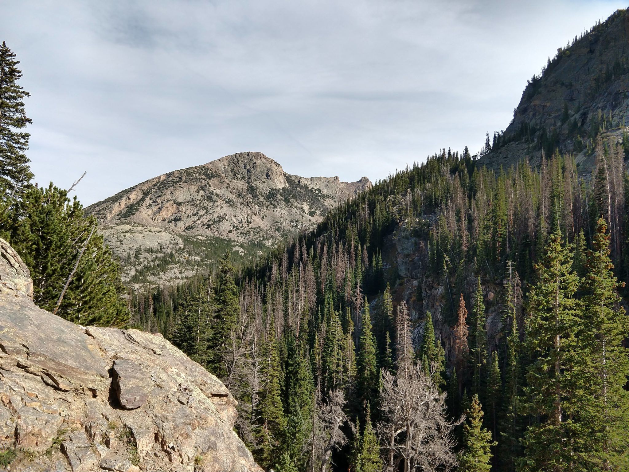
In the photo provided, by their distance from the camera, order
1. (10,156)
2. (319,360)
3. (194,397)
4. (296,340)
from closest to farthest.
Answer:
(194,397)
(10,156)
(319,360)
(296,340)

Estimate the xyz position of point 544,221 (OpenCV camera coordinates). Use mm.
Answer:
(38587, -2400, 59562)

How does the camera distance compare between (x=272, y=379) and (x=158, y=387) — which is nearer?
(x=158, y=387)

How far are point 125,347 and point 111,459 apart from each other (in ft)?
16.7

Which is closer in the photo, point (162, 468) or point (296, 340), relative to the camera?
point (162, 468)

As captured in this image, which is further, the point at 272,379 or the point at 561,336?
the point at 272,379

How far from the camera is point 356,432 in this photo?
1316 inches

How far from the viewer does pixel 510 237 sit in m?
71.6

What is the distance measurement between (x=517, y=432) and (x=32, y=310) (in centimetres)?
4187

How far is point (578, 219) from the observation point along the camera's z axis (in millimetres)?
64938

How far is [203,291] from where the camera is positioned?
41219mm

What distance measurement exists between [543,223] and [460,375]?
28.8 meters

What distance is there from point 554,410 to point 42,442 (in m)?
20.4

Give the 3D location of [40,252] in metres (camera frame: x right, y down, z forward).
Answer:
(-15.05, 0.92, 19.45)

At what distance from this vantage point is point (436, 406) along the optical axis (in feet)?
110

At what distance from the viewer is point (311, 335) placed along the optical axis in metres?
73.4

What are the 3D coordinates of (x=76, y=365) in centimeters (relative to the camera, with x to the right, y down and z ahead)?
(-848, 461, 1266)

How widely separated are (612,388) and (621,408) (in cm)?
89

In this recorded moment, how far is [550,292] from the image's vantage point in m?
17.8

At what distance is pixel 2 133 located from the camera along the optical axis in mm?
23594

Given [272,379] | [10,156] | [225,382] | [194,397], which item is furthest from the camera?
[272,379]

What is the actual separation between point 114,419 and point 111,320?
38.7ft

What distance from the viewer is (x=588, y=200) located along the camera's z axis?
69.0 metres
